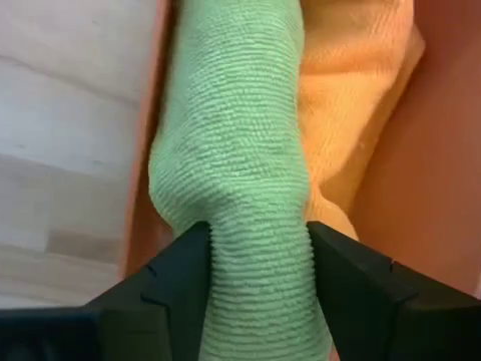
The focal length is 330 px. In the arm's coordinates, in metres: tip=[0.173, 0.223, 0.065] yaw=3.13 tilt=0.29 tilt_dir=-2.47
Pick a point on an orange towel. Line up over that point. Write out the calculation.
Orange towel: at (364, 43)
Where the gripper would land: (266, 236)
Error right in the image ≈ 0.059 m
Error up in the image ≈ 0.075 m
Image right, in the arm's axes = (cos(yaw), sin(yaw)) = (cos(3.13), sin(3.13)) = (-1.000, 0.012)
Image up, in the arm's axes = (-sin(yaw), cos(yaw)) = (-0.012, -1.000)
Move = error right × image right + error up × image up = 0.059 × (-1.000, 0.012) + 0.075 × (-0.012, -1.000) = (-0.060, -0.074) m
New position = tip + move = (0.173, 0.223) + (-0.060, -0.074) = (0.113, 0.149) m
Length of the move = √((-0.060)² + (-0.074)²) = 0.095 m
Lined up to begin with (within 0.02 m)? 0.095 ≥ 0.02, so no
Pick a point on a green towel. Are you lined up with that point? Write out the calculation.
Green towel: at (228, 173)
Where the gripper would land: (266, 236)
Error right in the image ≈ -0.014 m
Error up in the image ≈ 0.023 m
Image right, in the arm's axes = (cos(yaw), sin(yaw)) = (cos(3.13), sin(3.13)) = (-1.000, 0.012)
Image up, in the arm's axes = (-sin(yaw), cos(yaw)) = (-0.012, -1.000)
Move = error right × image right + error up × image up = -0.014 × (-1.000, 0.012) + 0.023 × (-0.012, -1.000) = (0.014, -0.023) m
New position = tip + move = (0.173, 0.223) + (0.014, -0.023) = (0.187, 0.200) m
Length of the move = √(0.014² + (-0.023)²) = 0.027 m
Lined up (within 0.02 m)? 0.027 ≥ 0.02, so no
